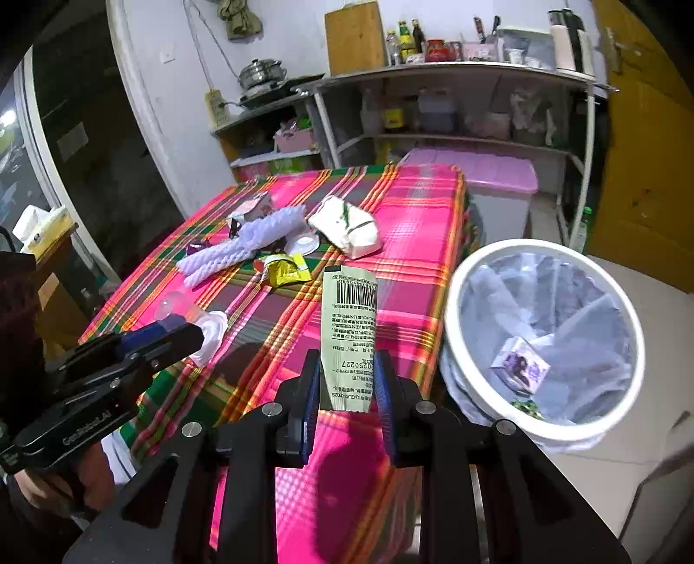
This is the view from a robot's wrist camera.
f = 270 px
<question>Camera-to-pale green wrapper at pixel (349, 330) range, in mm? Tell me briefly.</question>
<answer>Roughly 128mm from the viewpoint.</answer>
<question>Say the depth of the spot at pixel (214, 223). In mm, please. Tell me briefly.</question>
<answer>485mm or so.</answer>
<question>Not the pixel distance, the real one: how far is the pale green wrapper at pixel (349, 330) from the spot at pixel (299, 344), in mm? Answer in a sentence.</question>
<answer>I get 103mm.</answer>
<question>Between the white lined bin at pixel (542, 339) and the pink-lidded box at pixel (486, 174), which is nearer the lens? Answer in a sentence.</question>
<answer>The white lined bin is in front.</answer>
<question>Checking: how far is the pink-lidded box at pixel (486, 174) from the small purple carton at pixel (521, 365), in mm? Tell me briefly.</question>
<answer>Straight line: 747mm.</answer>
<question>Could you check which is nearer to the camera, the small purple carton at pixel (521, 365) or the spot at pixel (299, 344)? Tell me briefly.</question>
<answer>Looks like the spot at pixel (299, 344).</answer>
